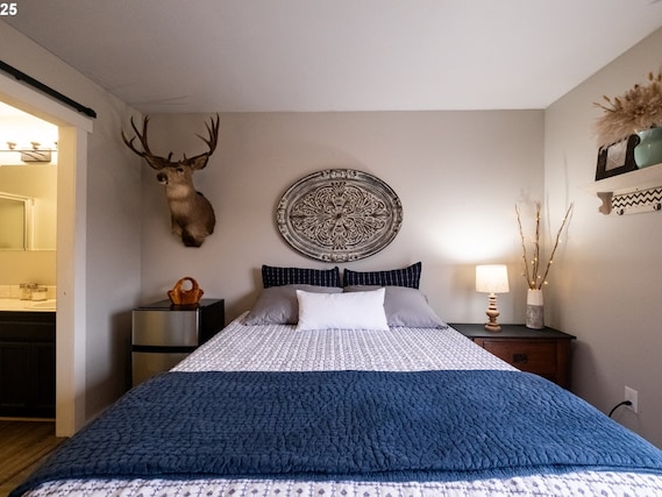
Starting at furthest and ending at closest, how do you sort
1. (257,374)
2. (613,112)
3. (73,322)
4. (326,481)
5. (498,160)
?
1. (498,160)
2. (73,322)
3. (613,112)
4. (257,374)
5. (326,481)

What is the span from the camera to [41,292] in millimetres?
2890

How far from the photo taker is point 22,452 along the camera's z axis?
7.23ft

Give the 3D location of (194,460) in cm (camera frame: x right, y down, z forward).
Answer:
(-34, 53, 85)

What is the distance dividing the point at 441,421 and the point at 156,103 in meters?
3.09

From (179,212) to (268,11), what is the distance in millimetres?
1614

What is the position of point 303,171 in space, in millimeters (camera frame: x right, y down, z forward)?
(-246, -678, 3010)

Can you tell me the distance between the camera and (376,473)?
0.82 meters

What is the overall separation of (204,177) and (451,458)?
2.87 meters

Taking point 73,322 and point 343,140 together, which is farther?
point 343,140

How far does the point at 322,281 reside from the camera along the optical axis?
285 cm

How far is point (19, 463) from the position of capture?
6.86 feet

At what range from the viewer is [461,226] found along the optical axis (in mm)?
2943

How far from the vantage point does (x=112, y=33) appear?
1.95 meters

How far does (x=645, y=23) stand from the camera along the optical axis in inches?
71.9

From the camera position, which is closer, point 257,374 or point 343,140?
point 257,374

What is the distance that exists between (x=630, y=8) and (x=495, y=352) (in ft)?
7.09

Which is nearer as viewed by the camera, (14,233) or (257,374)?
(257,374)

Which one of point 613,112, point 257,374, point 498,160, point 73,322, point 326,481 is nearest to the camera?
point 326,481

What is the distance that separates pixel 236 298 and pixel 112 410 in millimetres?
1878

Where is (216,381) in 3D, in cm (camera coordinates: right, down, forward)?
(-46, 54, 139)

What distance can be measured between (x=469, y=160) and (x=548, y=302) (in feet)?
4.56

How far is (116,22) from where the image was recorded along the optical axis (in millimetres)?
1860
